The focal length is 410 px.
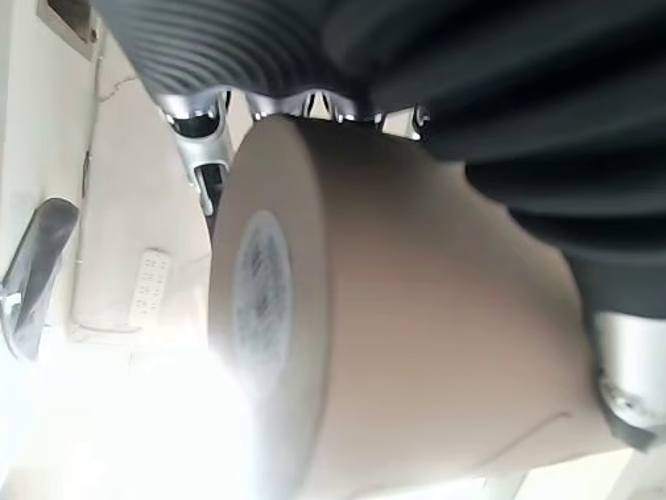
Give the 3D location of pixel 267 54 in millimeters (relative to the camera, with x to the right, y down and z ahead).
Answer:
(-12, -37, 82)

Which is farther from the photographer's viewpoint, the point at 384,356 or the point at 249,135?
the point at 249,135

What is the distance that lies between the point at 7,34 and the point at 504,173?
577 mm

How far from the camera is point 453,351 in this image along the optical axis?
0.238 feet

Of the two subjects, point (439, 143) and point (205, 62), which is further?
point (205, 62)

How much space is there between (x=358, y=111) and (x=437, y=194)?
1.26 inches

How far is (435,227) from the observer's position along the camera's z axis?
7.7 centimetres

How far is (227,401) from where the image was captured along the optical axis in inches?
3.69

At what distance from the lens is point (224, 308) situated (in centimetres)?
10.6

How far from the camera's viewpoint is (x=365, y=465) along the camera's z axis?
0.068 meters

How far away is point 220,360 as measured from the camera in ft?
0.340

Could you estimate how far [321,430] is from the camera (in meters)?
0.065

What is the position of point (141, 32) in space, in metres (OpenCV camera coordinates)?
(-0.034, -0.039, 0.080)

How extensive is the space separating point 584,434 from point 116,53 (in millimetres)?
1110

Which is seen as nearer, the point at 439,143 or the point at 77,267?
the point at 439,143

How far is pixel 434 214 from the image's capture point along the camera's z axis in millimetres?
79

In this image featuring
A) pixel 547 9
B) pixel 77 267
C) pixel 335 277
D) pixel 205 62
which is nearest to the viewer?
pixel 547 9

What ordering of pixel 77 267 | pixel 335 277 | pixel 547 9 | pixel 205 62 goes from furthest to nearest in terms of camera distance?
pixel 77 267 > pixel 205 62 > pixel 335 277 > pixel 547 9

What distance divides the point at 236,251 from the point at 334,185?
3.9 cm

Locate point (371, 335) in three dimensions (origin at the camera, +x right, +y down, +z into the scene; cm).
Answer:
(0.6, 1.4, 6.7)

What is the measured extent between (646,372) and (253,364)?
0.077m

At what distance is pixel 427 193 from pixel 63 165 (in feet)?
2.845

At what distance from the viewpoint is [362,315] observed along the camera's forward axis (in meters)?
0.067
